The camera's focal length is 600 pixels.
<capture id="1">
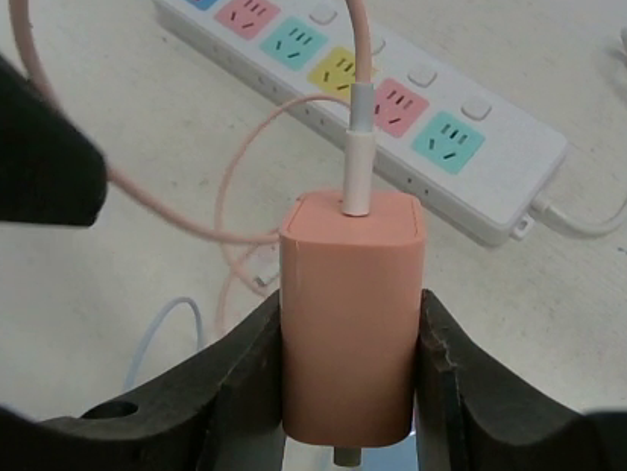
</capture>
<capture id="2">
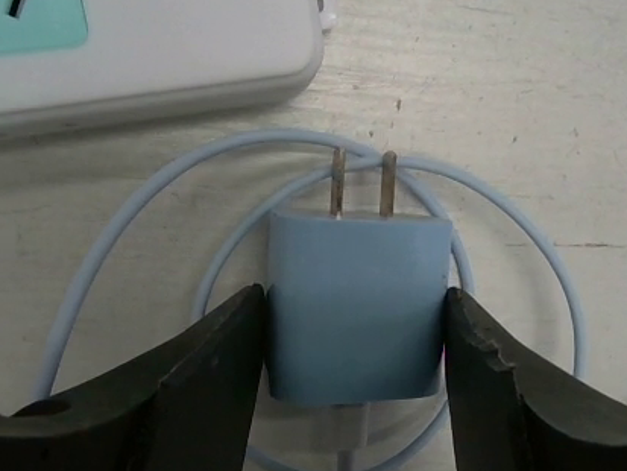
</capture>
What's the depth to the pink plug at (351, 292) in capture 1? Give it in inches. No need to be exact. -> about 4in
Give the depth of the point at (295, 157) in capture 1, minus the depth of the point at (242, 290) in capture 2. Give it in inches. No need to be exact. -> 10in
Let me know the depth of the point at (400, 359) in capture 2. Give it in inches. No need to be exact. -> about 5in
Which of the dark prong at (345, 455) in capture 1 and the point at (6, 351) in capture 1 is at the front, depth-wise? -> the dark prong at (345, 455) in capture 1
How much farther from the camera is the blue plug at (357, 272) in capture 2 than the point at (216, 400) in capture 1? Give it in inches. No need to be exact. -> 2in
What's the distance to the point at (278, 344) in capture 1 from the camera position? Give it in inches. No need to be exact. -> about 5in
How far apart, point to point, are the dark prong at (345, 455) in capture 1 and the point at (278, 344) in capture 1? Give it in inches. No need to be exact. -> about 1in
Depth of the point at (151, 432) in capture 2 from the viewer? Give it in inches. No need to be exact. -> about 3in
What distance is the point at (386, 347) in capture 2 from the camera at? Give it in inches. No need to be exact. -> about 5in
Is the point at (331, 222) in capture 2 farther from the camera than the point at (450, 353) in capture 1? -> yep
